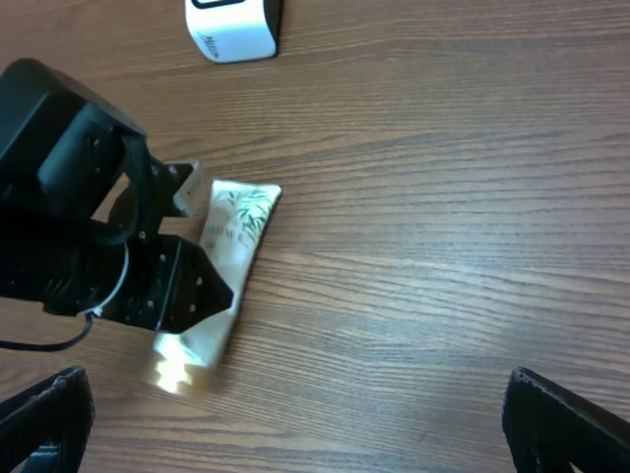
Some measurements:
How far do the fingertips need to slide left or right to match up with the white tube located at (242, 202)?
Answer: Approximately 56 millimeters to the left.
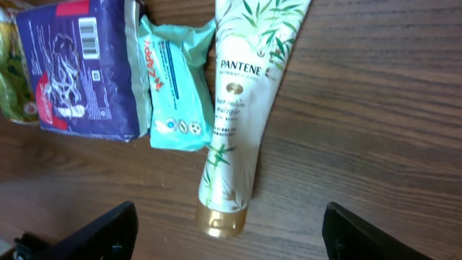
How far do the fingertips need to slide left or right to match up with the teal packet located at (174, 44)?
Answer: Approximately 46 millimeters to the left.
